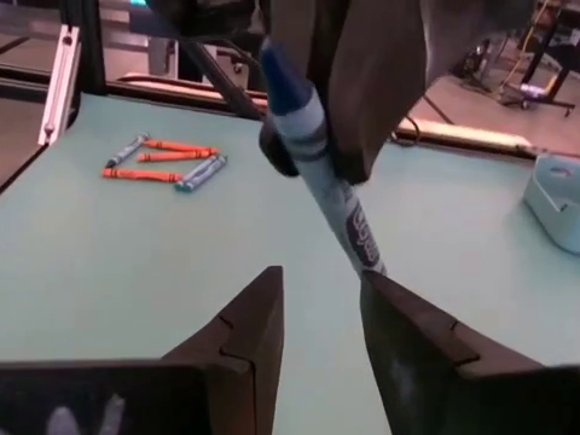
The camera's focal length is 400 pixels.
> To bring the camera into contact with one of the blue crayon at <191, 183> or the blue-grey crayon at <295, 109>, which needs less travel?
the blue-grey crayon
> To spot the blue crayon at <191, 183> near the beginning of an edge-to-edge sweep of the photo, should the sweep begin at the right or left edge?
left
> The gripper is over the blue-grey crayon at <295, 109> and must go to the blue crayon at <191, 183>. Which way across the image should it move, left or right?
left
> If crop_x is updated from the blue-grey crayon at <295, 109>'s center x to the orange-red crayon at <167, 177>'s center x, does the crop move toward the left or right?
left
